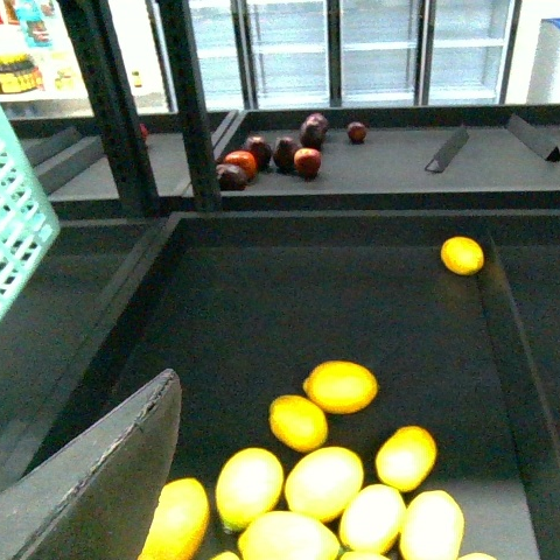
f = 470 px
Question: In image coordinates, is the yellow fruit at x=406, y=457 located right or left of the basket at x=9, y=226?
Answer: right

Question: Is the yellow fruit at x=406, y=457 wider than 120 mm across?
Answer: nope

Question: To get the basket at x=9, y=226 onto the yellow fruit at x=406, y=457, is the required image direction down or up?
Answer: down

